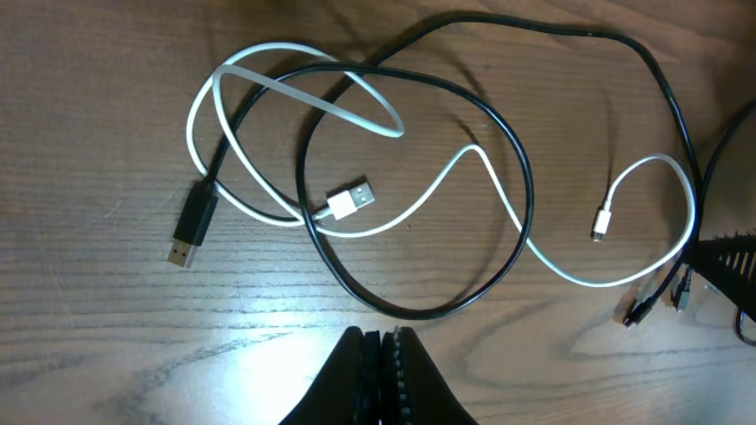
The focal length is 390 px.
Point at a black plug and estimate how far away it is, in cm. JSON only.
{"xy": [201, 202], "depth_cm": 19.6}
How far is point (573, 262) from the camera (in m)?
0.292
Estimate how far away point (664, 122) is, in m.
0.293
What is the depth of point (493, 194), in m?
0.258
